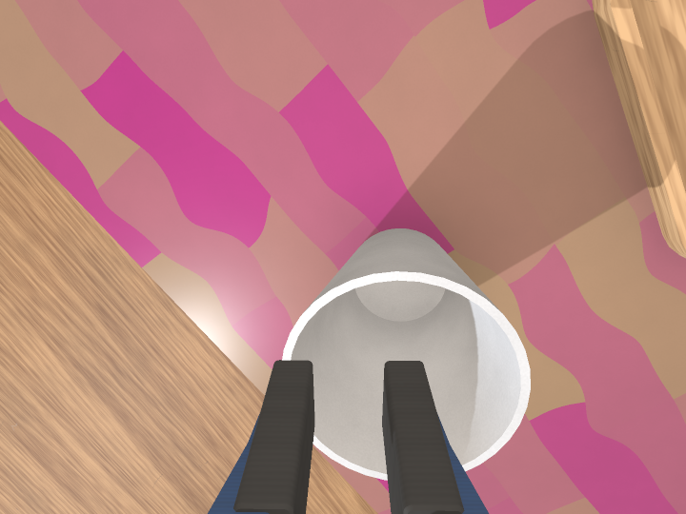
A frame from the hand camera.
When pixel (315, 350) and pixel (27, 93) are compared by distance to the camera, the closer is pixel (315, 350).
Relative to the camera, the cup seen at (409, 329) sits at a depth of 22.9cm.
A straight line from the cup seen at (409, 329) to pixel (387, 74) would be 13.5cm long.
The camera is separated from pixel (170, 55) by 21.1cm.
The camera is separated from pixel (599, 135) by 19.7cm.
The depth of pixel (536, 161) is 20.4cm.
